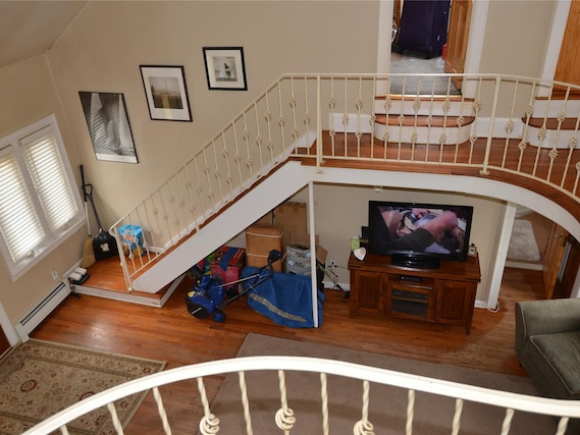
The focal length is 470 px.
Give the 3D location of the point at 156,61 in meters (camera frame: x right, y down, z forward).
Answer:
(-1.58, -1.85, 5.62)

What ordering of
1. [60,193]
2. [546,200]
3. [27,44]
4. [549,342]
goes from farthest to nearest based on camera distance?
[60,193] → [27,44] → [549,342] → [546,200]

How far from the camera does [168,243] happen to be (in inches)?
243

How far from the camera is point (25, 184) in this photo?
5.74 metres

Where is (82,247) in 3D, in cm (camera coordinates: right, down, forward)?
(-300, 43, 683)

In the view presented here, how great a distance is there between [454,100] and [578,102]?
3.83ft

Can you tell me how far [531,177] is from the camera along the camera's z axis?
3.97m

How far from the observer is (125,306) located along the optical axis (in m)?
6.27

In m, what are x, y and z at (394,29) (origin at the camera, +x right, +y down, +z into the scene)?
(1.56, -2.80, 7.04)

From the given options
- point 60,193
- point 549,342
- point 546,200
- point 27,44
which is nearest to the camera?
point 546,200

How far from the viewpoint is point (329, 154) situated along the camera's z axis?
480 cm

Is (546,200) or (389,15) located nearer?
(546,200)

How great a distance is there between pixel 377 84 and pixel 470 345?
10.2 feet

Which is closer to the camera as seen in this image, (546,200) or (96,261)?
(546,200)

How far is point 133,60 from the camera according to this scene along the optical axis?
18.7ft

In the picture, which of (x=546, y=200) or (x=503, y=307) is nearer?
(x=546, y=200)

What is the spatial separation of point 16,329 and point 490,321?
5.69 meters

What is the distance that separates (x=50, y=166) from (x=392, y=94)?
443cm

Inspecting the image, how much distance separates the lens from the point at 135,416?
4.76 metres

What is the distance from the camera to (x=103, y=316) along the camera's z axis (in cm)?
612

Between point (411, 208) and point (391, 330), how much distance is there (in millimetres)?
1476

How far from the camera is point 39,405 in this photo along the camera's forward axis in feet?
16.1

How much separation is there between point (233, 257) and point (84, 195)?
2.45 m
